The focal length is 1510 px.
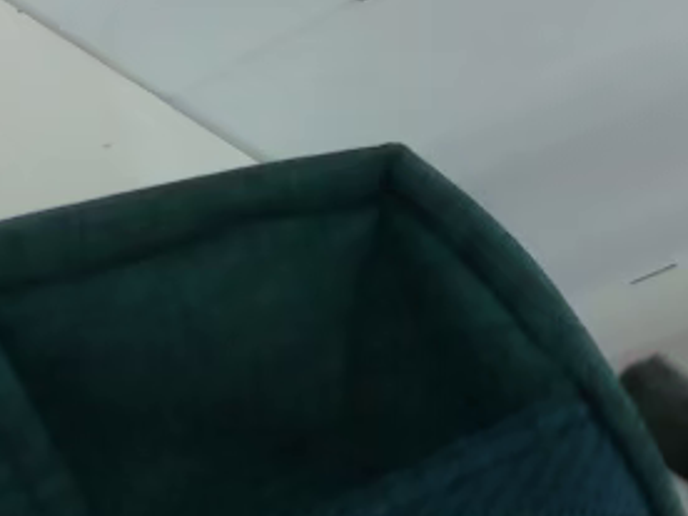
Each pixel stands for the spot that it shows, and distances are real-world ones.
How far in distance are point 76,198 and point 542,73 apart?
32.3 centimetres

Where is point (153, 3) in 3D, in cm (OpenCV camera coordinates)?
(-7.7, -10.3, 61.5)

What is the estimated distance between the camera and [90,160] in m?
0.602

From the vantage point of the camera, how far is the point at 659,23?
0.804m

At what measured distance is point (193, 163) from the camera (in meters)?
0.714

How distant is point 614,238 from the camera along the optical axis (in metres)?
1.155

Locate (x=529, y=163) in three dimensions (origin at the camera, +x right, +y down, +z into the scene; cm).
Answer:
(11.2, -5.7, 94.0)

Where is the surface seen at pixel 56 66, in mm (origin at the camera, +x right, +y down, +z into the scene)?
(-115, -77, 603)

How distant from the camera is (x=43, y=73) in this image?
0.590 meters

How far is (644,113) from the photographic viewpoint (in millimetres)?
924

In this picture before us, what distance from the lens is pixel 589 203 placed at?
1.056 meters

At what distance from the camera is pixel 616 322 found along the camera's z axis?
1.431 meters

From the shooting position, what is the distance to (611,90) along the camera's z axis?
87.2 centimetres
